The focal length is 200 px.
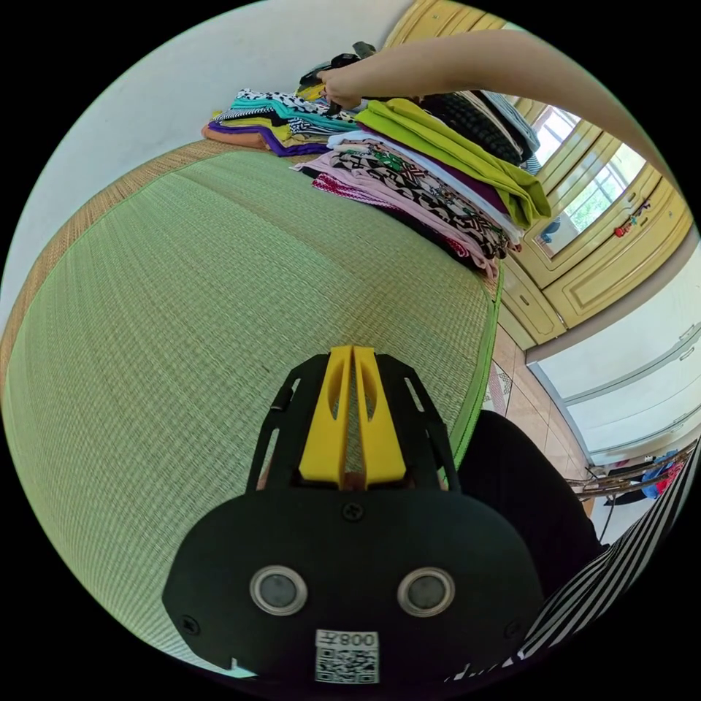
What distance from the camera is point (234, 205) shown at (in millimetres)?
259

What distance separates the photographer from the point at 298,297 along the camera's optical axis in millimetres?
228

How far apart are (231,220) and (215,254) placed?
0.278 ft

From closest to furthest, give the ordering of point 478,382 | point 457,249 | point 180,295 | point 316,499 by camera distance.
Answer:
point 316,499 → point 180,295 → point 478,382 → point 457,249

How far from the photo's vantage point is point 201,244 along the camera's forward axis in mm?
213

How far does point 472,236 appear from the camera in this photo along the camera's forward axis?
34.7 cm

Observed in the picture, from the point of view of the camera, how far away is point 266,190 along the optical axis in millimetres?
298

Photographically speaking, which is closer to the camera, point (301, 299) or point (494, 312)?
point (301, 299)

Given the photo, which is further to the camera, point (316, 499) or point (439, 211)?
point (439, 211)

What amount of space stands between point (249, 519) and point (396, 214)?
1.619ft

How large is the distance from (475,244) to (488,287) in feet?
0.32

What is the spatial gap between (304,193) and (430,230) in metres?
0.27

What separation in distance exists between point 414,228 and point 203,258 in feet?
1.29

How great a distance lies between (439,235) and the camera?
0.37 metres

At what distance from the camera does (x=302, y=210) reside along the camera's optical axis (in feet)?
0.98

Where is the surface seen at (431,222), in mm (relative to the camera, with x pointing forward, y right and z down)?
(358, 162, -282)

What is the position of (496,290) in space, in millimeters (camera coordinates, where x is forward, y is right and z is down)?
(387, 321, -151)

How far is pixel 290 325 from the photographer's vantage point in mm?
210

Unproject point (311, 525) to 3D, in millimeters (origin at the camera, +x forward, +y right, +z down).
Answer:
(44, -11, 45)

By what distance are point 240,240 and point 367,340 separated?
0.22 m

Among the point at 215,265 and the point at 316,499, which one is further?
the point at 215,265

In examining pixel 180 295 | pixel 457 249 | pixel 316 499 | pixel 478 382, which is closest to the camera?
pixel 316 499

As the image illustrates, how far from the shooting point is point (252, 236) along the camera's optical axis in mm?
242
